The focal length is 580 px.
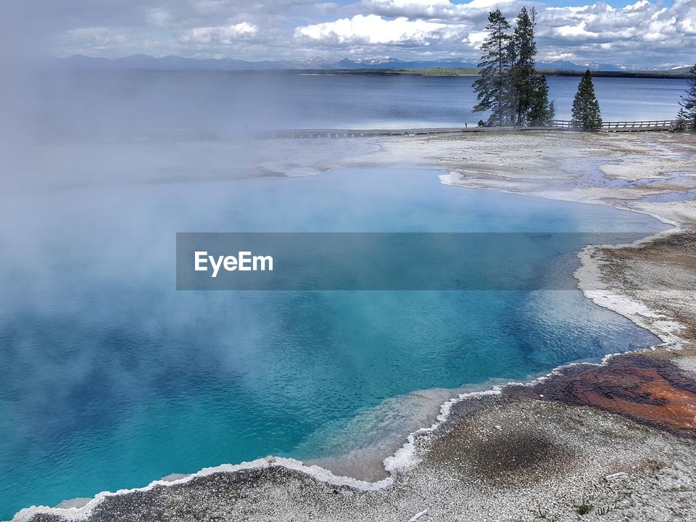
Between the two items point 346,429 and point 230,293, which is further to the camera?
point 230,293

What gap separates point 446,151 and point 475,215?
18255 mm

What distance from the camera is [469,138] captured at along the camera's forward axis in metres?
55.0

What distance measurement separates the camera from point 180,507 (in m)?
9.78

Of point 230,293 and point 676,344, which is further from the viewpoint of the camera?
point 230,293

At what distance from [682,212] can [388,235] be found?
1456 centimetres

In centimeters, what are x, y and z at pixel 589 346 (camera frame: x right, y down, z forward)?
(654, 232, 1621)

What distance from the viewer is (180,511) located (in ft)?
31.8

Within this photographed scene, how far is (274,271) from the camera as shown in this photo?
21.6 meters

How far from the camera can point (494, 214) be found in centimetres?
3046

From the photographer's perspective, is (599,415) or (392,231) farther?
(392,231)

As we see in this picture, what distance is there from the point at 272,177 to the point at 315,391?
25.2 m

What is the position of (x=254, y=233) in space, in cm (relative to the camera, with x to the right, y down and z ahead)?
(-418, -121, 2560)

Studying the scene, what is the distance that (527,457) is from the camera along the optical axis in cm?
1127

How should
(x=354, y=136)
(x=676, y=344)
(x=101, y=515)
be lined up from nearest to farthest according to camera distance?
1. (x=101, y=515)
2. (x=676, y=344)
3. (x=354, y=136)

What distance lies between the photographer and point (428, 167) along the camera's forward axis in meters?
41.0

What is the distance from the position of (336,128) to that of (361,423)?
5825 cm

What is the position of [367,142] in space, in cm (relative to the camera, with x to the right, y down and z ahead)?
(172, -1091, 5362)

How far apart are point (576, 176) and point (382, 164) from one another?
1290 cm

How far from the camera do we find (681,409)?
12.9 metres

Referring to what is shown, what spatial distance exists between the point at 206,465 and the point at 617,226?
2262 cm

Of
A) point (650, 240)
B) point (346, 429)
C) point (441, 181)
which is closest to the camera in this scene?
point (346, 429)

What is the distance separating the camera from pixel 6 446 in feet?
37.8
